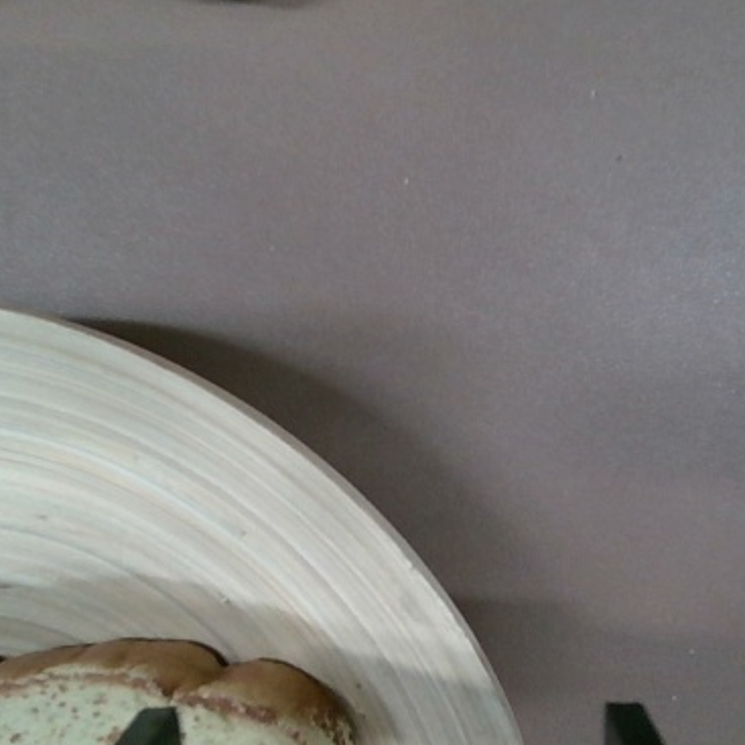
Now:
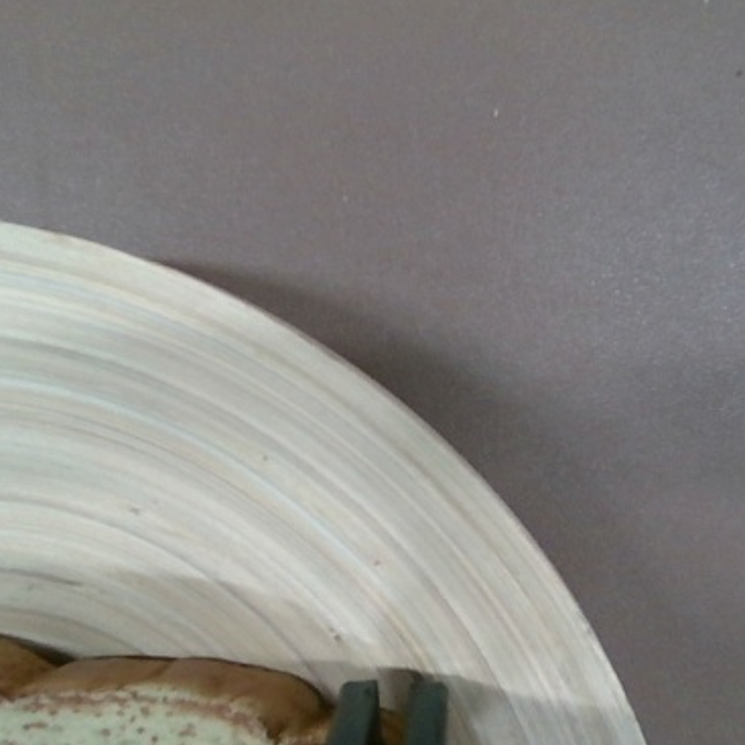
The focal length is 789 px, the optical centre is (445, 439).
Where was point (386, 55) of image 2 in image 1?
[313, 125]
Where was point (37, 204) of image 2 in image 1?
[4, 237]
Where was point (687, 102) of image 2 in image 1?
[573, 180]
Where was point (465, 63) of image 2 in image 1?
[382, 136]
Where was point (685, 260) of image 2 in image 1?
[566, 317]
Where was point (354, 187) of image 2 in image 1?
[280, 238]
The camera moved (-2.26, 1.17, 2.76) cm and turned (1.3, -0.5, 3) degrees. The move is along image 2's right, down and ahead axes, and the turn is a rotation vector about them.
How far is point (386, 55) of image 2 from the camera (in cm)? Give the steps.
Same point in image 1: (313, 125)
Lens distortion: small
With the camera's turn undone = (313, 125) rotated by (-1.3, 0.5, -3) degrees = (306, 153)
Disparity in y = 153 − 55 = 98 px
Pixels from centre = 153 − 439 = -286 px
Depth = (focal length × move down − pixels from centre × move ahead) ÷ disparity = (789 × 1.17 − (-286) × 2.76) ÷ 98 = (923.13 − (-789.36)) ÷ 98 = 1712.49 ÷ 98 = 17.5 cm
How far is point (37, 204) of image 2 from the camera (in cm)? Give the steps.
Same point in image 1: (4, 237)
Lens distortion: small
With the camera's turn undone = (4, 237) rotated by (-1.3, 0.5, -3) degrees = (6, 280)
Disparity in y = 280 − 204 = 76 px
Pixels from centre = 280 − 439 = -159 px
Depth = (focal length × move down − pixels from centre × move ahead) ÷ disparity = (789 × 1.17 − (-159) × 2.76) ÷ 76 = (923.13 − (-438.84)) ÷ 76 = 1361.97 ÷ 76 = 17.9 cm
